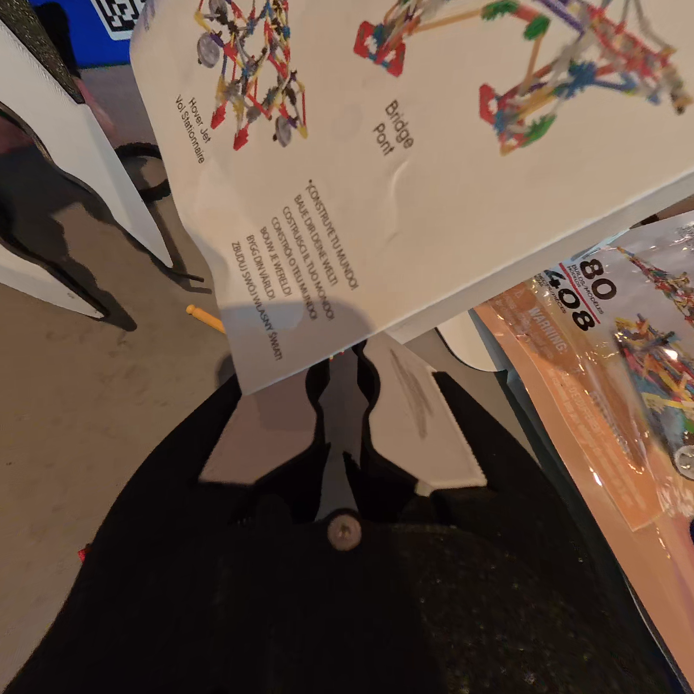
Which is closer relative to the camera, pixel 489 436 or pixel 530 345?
pixel 489 436

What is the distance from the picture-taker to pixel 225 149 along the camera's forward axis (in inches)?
2.72

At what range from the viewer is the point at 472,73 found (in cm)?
4.6

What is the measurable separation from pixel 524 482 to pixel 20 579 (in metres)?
0.21

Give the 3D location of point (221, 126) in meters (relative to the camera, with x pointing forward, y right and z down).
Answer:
(0.069, -0.030, -0.053)

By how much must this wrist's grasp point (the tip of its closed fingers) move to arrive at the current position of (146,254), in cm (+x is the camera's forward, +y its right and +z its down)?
(2.9, -12.5, -4.3)

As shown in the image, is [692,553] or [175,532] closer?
[175,532]

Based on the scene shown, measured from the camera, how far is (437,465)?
6.7 centimetres

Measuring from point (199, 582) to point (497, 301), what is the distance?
7.85 inches

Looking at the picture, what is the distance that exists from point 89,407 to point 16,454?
1.42 inches

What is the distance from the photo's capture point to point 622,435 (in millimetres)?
162

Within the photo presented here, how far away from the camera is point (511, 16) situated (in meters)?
0.04

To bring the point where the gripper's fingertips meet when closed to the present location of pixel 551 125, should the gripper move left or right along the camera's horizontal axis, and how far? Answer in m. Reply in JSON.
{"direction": "right", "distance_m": 0.029}

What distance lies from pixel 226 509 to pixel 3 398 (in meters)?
0.18

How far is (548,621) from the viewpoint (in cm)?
4.2

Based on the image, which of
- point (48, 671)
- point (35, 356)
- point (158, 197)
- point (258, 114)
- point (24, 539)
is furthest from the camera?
point (158, 197)

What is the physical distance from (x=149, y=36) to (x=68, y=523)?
19.6 cm

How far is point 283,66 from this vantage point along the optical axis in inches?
2.46

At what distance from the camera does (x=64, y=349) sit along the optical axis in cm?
16.2

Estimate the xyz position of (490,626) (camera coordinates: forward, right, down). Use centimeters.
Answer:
(4.1, 2.0, 4.0)

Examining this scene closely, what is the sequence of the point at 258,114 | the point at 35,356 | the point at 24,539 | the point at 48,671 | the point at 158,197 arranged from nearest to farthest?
the point at 48,671 → the point at 258,114 → the point at 24,539 → the point at 35,356 → the point at 158,197

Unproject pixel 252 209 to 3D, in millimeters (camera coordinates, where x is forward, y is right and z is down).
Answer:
(66, -21, -31)

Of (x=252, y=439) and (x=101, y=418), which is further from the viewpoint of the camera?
(x=101, y=418)

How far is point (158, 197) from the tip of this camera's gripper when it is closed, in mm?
155

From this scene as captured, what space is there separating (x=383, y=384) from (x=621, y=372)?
0.614 ft

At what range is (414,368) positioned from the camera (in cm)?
9.7

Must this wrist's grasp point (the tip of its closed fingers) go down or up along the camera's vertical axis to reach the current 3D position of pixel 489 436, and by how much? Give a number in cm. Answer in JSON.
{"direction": "down", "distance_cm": 3.8}
